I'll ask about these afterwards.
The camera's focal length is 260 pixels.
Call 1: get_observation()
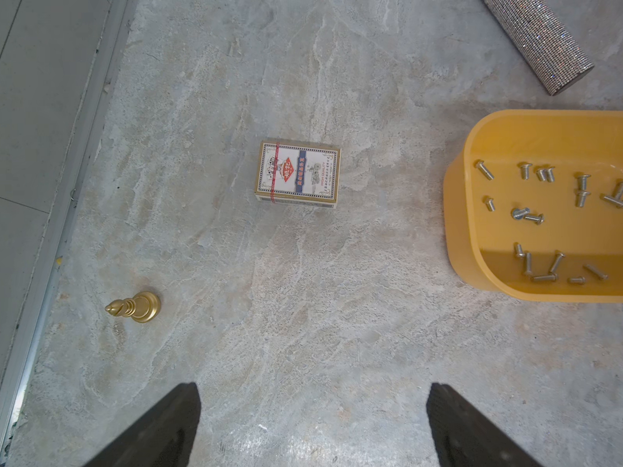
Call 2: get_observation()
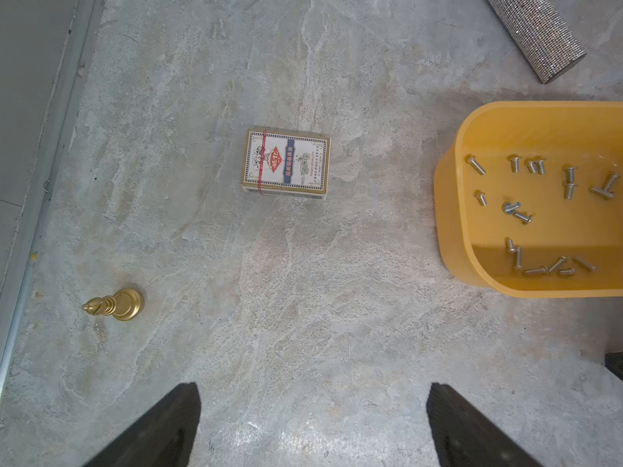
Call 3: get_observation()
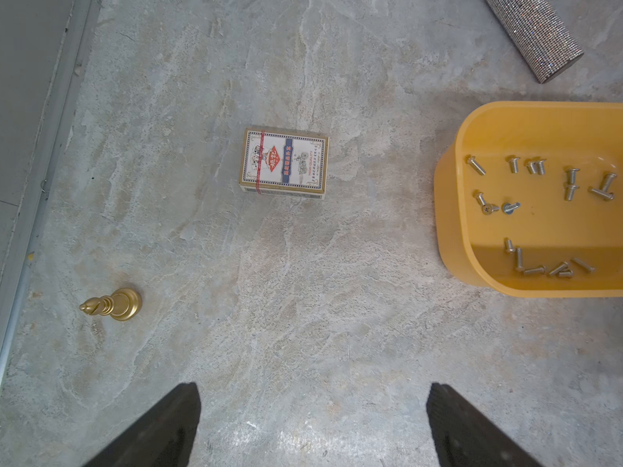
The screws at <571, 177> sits 11.3 inches from the camera.
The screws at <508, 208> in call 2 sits 11.0 inches from the camera.
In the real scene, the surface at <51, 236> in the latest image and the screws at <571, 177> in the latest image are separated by 21.6 inches, point to point.
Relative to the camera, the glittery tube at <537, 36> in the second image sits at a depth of 11.5 inches.
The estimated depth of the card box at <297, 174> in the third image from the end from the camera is 10.9 inches.
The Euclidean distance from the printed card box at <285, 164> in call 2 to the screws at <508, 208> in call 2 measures 9.5 inches.
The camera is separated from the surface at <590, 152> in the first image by 11.3 inches.
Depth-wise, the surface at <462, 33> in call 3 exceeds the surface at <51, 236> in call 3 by 2.3 inches.
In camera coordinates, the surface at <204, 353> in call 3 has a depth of 9.8 inches.
